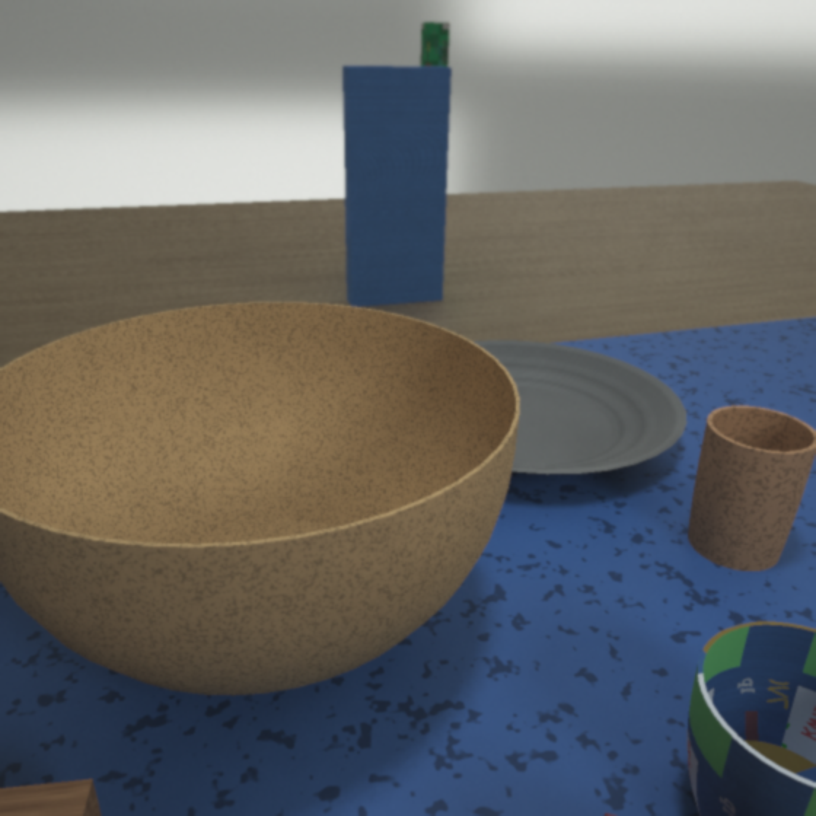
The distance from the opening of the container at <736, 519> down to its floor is 6cm.
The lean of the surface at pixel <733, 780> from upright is 3 deg.
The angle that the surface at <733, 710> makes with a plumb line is 13 deg.
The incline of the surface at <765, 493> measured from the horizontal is 89 deg.
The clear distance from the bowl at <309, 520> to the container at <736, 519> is 10cm.
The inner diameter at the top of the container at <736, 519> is 4cm.
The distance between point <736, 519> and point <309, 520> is 19cm.
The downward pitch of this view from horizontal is 26 deg.
